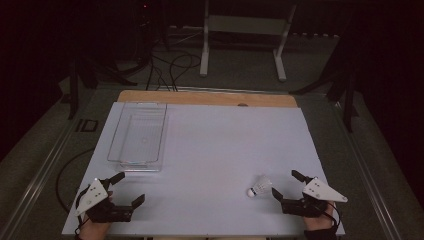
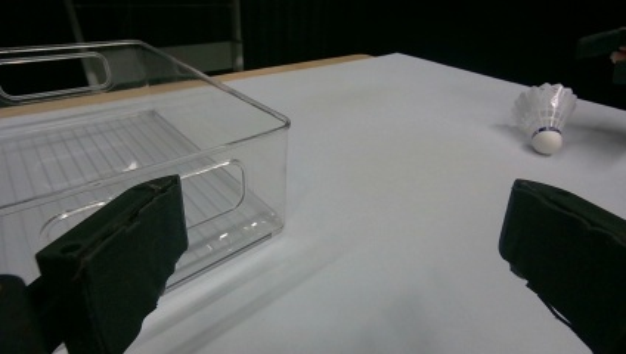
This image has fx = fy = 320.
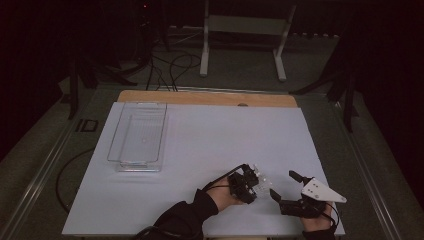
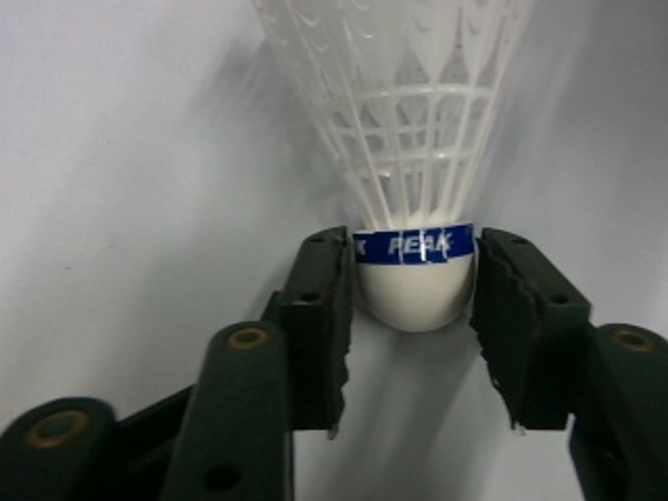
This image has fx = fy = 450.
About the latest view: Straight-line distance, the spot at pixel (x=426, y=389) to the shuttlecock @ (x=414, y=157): 6cm.
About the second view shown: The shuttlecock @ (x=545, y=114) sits 35cm from the camera.
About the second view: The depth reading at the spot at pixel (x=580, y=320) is 7cm.
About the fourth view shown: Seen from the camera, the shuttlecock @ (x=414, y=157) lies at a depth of 8cm.
